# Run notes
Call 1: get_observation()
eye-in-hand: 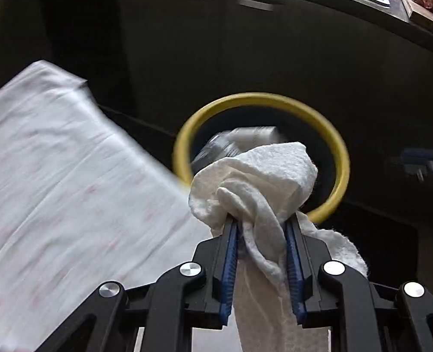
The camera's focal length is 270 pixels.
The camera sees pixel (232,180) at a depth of 0.13 metres.
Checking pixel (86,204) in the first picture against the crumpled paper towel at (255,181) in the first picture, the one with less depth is the crumpled paper towel at (255,181) in the first picture.
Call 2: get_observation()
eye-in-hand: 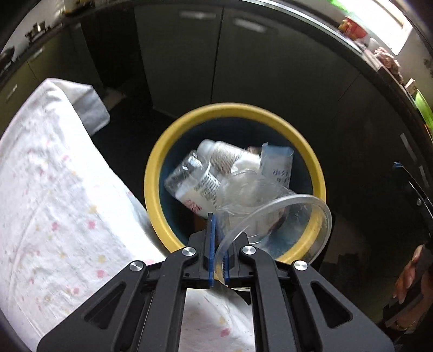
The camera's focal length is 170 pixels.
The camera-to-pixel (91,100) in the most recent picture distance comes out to 0.29 metres.
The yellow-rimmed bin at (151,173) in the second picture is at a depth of 0.18 metres.
